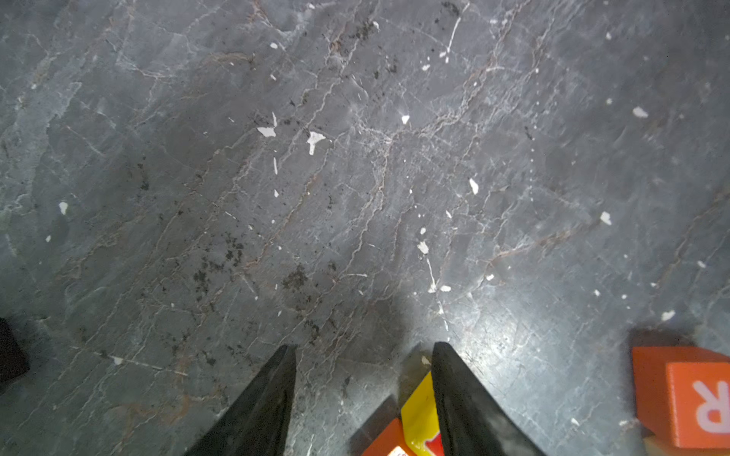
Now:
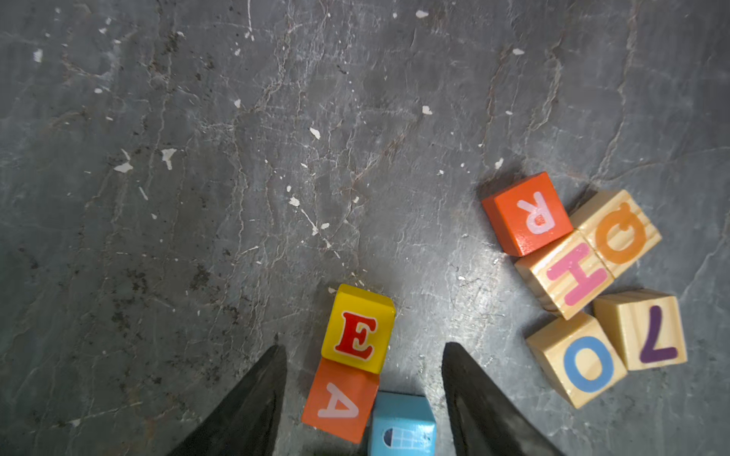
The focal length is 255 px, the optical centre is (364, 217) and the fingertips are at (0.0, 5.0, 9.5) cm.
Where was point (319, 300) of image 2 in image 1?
[408, 365]
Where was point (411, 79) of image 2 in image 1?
[601, 177]
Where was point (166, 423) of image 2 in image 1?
[201, 410]
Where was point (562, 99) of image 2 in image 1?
out of view
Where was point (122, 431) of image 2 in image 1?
[157, 394]
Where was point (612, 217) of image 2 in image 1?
out of view
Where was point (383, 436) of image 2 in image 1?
out of view
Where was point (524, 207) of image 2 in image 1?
[700, 391]
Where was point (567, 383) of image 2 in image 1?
out of view
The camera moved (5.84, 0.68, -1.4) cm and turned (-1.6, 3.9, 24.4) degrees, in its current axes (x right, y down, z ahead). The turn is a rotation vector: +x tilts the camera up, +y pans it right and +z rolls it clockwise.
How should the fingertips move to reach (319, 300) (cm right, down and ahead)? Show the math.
In image 1: (408, 365)
Lens distortion: small
Without the rotation = (408, 365) rotated by (1.6, -3.9, -24.4) degrees = (444, 327)
Parallax in x = 444 - 319 = 125 px
Pixels from centre = 444 - 364 = 80 px
Depth = (focal length * move right - pixels from centre * move ahead) / parallax = (255 * 5.84 - 80 * (-1.4)) / 125 = (1489.2 - (-112)) / 125 = 1601.2 / 125 = 12.8 cm
Right of the camera: about -2.3 cm
Down from the camera: about 3.9 cm
Offset = (right, down, depth) - fingertips = (-2.3, 3.9, 12.8) - (0.0, 5.0, 9.5) = (-2.3, -1.1, 3.3) cm
Would closing now pinch that exact spot? no
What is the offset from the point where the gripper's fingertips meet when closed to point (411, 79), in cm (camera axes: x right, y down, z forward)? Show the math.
In image 1: (601, 177)
Lens distortion: small
Without the rotation = (601, 177) rotated by (1.6, -3.9, -24.4) degrees = (536, 85)
Parallax in x = 536 - 411 = 125 px
Pixels from centre = 536 - 364 = 172 px
Depth = (focal length * move right - pixels from centre * move ahead) / parallax = (255 * 5.84 - 172 * (-1.4)) / 125 = (1489.2 - (-240.8)) / 125 = 1730 / 125 = 13.8 cm
Right of the camera: about 2.6 cm
Down from the camera: about -7.0 cm
Offset = (right, down, depth) - fingertips = (2.6, -7.0, 13.8) - (0.0, 5.0, 9.5) = (2.6, -12.0, 4.3) cm
Would closing now pinch that exact spot? no
